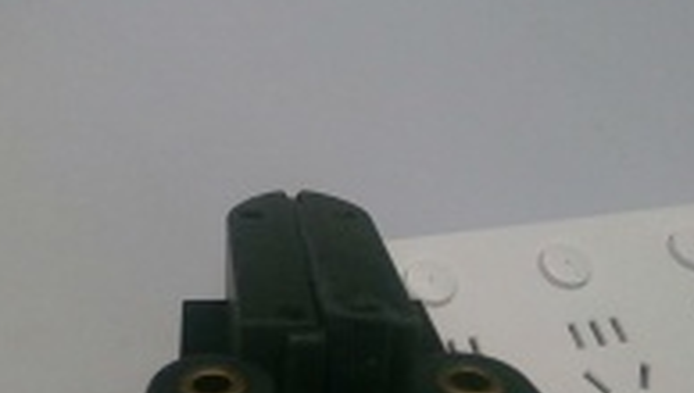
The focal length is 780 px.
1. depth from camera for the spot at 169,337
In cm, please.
23.6
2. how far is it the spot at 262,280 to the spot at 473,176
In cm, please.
22.2
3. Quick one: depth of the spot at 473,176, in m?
0.298
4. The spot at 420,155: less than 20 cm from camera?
No
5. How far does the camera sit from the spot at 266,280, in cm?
8.3
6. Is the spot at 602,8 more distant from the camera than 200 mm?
Yes
